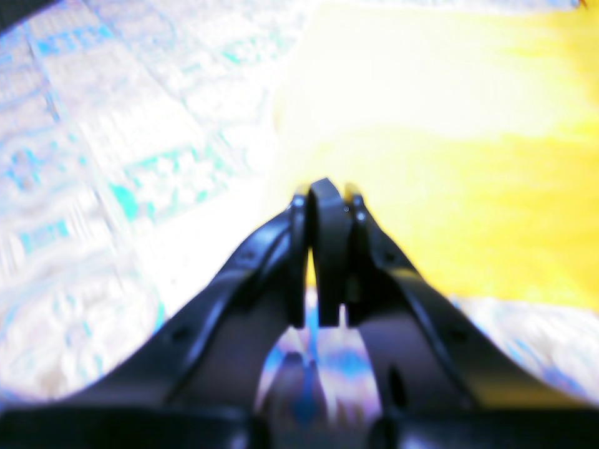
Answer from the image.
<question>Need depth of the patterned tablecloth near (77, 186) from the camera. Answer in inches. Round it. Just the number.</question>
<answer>11</answer>
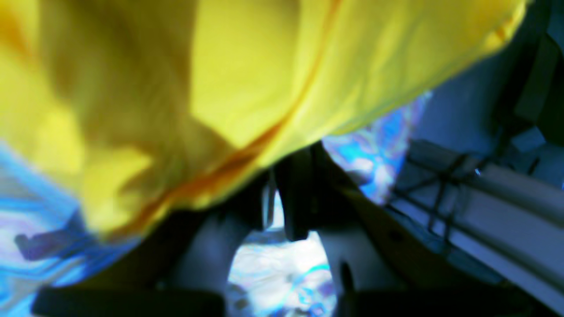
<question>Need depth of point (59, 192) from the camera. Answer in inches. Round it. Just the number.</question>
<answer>3</answer>
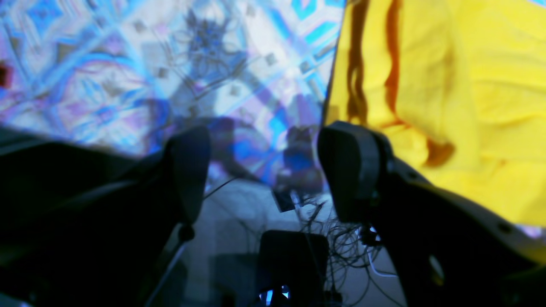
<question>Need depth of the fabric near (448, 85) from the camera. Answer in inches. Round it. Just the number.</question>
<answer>6</answer>
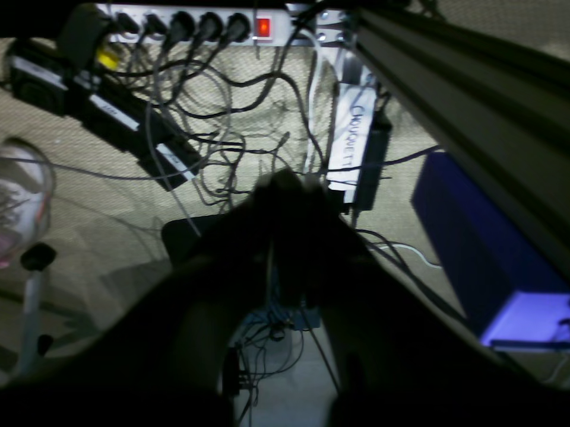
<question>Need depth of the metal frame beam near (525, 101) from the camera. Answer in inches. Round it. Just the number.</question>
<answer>6</answer>
